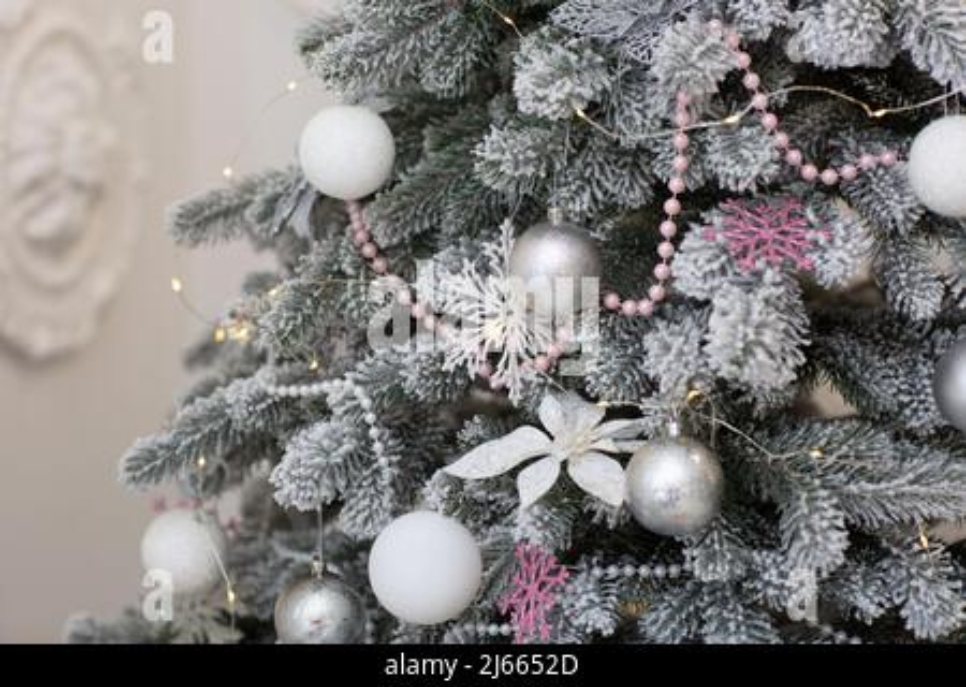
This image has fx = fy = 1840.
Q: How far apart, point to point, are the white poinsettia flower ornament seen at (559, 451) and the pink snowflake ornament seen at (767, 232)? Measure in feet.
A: 0.7
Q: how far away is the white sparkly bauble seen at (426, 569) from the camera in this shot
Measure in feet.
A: 4.3
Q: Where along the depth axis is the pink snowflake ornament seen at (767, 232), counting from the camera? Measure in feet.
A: 4.1
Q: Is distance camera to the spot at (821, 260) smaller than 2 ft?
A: No.
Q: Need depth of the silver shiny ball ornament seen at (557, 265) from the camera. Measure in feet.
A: 4.2
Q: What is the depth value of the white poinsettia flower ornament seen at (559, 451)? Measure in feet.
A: 4.3
